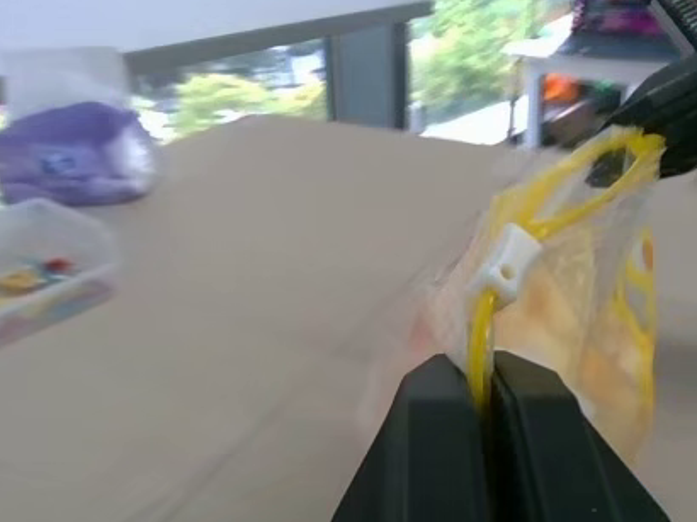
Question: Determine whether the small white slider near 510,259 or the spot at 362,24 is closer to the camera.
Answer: the small white slider near 510,259

